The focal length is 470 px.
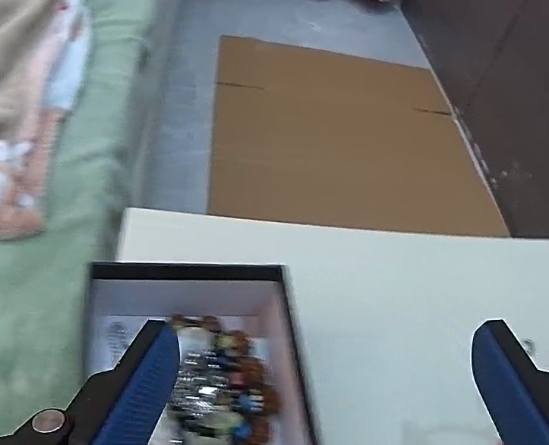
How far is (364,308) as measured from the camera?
30.9 centimetres

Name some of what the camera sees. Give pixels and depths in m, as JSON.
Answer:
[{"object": "black box", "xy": [297, 357], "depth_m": 0.223}]

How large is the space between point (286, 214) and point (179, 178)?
22.8 cm

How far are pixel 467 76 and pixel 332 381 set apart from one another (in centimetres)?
117.9

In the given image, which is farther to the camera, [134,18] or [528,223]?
[528,223]

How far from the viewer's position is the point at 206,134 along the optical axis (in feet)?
3.361

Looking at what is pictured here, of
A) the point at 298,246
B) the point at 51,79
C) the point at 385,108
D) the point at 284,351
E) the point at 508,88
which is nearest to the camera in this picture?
the point at 284,351

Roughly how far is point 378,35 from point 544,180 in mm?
838

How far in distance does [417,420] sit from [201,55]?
1140 millimetres

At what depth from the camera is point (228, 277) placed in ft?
0.809

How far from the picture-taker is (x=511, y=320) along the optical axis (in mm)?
322

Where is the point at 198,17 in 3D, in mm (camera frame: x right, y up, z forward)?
(-243, 621, 1323)

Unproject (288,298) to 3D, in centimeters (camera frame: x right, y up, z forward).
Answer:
(0.7, -3.9, 23.7)

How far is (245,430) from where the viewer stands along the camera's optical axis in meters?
0.218

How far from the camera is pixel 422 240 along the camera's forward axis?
0.355 meters

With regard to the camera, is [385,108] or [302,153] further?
[385,108]

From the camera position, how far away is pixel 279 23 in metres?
1.391

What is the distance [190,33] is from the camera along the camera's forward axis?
1262mm
